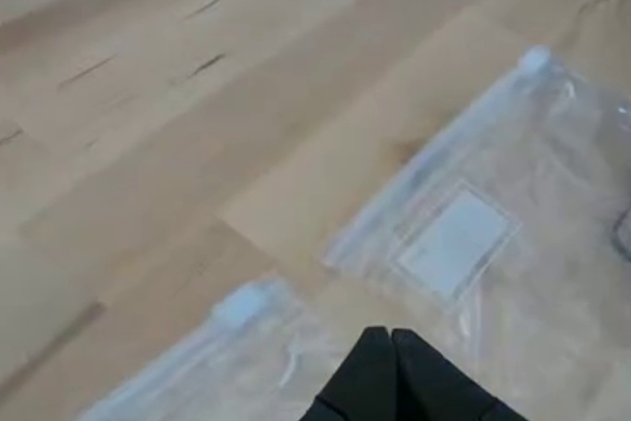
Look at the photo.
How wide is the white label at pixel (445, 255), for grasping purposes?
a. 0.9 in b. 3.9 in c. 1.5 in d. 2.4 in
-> a
